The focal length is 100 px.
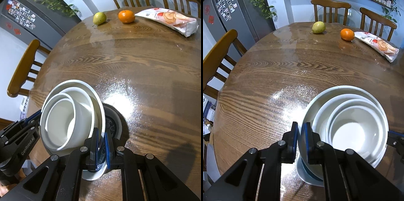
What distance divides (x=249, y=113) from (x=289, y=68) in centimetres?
16.2

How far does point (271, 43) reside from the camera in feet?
1.13

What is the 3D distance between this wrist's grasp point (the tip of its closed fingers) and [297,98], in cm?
9.5

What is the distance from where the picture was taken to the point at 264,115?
20.5 cm

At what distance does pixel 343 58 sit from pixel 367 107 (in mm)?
207

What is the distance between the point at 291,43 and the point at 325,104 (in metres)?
0.31

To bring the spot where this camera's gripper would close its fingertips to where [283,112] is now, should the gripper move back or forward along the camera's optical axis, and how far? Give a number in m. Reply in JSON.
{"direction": "forward", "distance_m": 0.073}

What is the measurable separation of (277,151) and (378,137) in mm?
135

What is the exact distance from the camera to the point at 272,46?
33.1cm

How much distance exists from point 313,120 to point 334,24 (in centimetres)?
56.0

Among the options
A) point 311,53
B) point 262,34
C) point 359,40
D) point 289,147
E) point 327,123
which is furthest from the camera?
point 262,34

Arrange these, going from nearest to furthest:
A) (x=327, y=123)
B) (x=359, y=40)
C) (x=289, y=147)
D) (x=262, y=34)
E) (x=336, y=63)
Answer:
(x=289, y=147), (x=327, y=123), (x=336, y=63), (x=359, y=40), (x=262, y=34)

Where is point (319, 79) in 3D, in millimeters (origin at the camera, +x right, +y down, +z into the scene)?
(41, -52, 231)

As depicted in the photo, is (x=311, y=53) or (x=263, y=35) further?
(x=263, y=35)

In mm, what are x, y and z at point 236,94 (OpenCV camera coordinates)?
(-210, -20, 244)

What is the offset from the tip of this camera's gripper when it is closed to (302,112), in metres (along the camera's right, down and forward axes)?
(-0.004, -0.012, 0.069)

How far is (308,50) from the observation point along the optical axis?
28.8cm

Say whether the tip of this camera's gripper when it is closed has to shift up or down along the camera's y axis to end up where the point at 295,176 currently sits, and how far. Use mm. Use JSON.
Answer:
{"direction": "down", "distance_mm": 111}

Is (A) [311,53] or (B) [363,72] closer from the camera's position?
(B) [363,72]

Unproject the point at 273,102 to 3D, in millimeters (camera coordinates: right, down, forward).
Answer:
(-71, 4, 217)

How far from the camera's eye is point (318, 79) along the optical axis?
0.23 metres

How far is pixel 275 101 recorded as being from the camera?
217 millimetres

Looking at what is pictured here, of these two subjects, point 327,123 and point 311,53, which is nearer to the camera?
point 327,123

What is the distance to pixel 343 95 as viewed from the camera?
0.404 ft

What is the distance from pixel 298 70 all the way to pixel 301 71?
0.01m

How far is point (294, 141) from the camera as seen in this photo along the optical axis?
8.1 cm

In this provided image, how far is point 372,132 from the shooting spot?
110 millimetres
